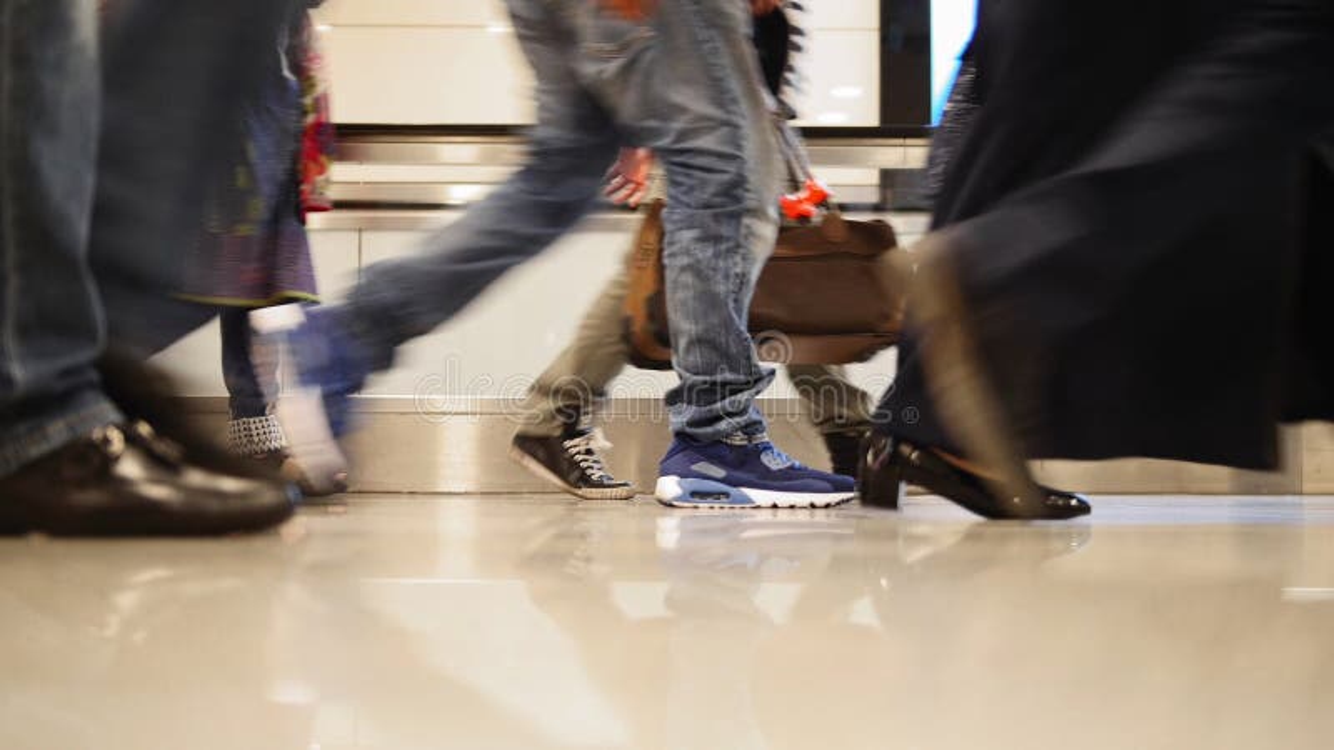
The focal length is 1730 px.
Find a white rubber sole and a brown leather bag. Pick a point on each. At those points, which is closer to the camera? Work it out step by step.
White rubber sole: pixel (741, 497), depth ≈ 250.2 cm
Brown leather bag: pixel (789, 297), depth ≈ 277.9 cm
Depths: 250.2 < 277.9
Closer: white rubber sole
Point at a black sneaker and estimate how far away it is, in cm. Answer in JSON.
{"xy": [571, 464], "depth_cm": 274.7}
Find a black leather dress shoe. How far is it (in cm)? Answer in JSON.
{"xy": [949, 484], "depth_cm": 213.7}
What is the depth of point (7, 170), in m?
1.640
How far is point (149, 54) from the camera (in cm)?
180.0
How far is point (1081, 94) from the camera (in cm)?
186.8
